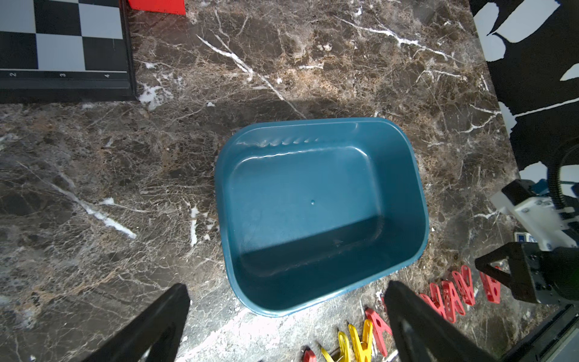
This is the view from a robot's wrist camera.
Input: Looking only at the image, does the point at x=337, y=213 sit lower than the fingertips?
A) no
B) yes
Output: A) no
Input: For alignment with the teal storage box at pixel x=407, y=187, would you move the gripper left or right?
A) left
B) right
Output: B) right
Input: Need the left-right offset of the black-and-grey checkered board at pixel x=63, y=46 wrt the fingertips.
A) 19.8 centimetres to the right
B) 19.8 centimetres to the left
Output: B) 19.8 centimetres to the left
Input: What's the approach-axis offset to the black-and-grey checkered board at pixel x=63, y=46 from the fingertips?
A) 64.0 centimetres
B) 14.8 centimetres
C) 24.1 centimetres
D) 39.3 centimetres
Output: B) 14.8 centimetres
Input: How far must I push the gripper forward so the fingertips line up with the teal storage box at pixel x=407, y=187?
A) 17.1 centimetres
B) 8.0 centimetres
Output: A) 17.1 centimetres
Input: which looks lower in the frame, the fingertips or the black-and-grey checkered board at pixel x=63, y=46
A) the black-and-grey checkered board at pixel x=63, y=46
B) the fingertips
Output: B) the fingertips
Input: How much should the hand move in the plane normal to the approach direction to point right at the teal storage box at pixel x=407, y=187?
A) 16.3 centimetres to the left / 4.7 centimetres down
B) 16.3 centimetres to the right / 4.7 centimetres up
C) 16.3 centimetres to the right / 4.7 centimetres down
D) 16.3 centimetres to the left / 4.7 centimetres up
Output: C) 16.3 centimetres to the right / 4.7 centimetres down
